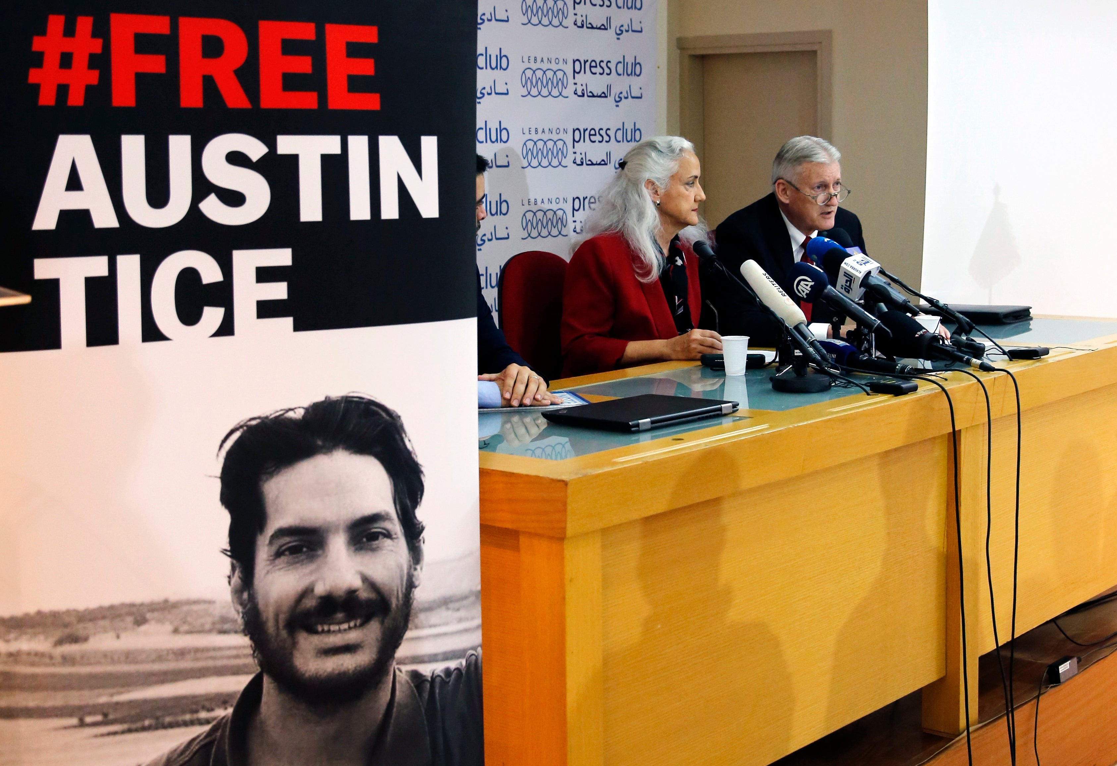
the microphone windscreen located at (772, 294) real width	0.05 m
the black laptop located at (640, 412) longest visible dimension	0.35 m
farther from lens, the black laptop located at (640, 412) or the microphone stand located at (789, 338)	the microphone stand
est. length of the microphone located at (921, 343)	0.25 m
